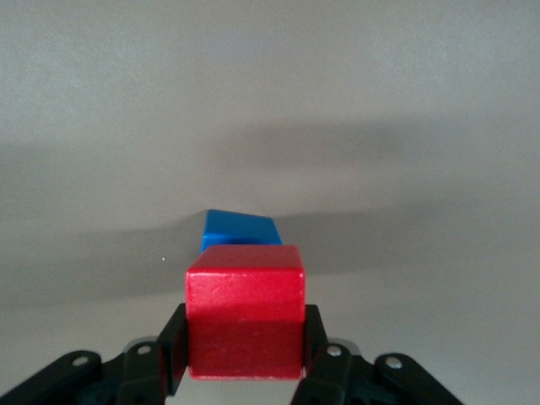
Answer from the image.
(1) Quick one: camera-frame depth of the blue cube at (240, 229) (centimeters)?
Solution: about 21.6 cm
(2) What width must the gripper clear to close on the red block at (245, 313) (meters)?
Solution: about 0.051 m
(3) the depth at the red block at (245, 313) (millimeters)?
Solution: about 141 mm
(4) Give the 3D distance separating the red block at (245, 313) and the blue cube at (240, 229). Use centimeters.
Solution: about 8.1 cm
